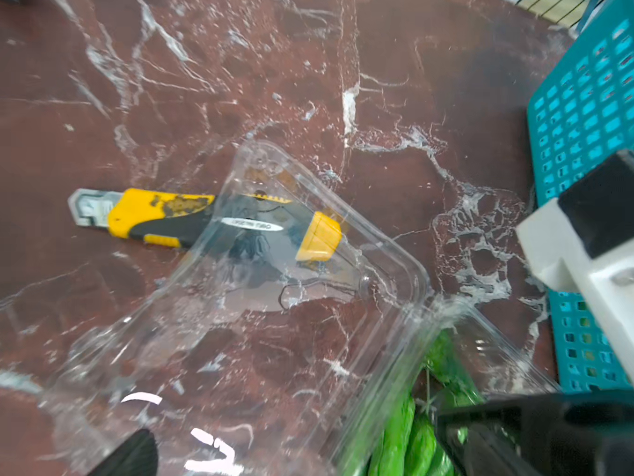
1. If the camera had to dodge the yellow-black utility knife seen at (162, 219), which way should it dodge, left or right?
right
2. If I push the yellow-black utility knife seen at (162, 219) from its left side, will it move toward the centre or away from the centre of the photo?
toward the centre
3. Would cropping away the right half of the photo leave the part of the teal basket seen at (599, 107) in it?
no
